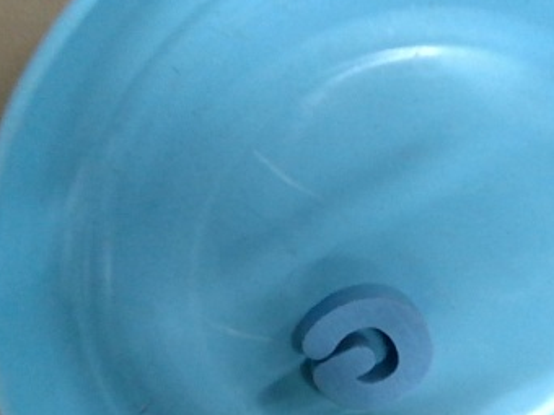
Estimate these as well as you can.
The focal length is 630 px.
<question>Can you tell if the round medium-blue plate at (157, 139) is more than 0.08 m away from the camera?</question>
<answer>Yep</answer>
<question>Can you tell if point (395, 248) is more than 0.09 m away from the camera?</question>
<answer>Yep</answer>
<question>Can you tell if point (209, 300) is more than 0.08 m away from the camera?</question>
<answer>Yep</answer>
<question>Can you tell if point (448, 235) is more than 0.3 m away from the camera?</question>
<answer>Nope</answer>
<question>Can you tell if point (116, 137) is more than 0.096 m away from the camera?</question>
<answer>Yep</answer>
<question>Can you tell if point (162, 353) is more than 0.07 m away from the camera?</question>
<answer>Yep</answer>
